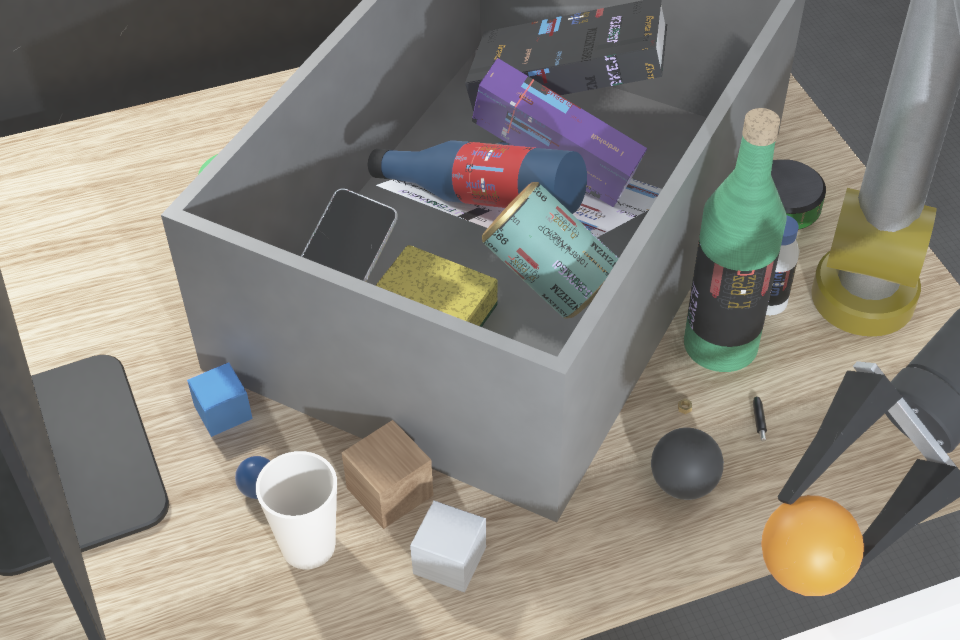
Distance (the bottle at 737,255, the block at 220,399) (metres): 0.51
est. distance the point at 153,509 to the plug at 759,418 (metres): 0.58
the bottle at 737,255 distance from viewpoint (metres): 1.29
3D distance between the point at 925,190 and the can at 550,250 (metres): 0.38
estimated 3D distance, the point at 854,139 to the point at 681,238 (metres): 1.63
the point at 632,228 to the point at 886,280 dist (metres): 0.28
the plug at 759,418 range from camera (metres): 1.37
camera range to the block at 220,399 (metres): 1.34
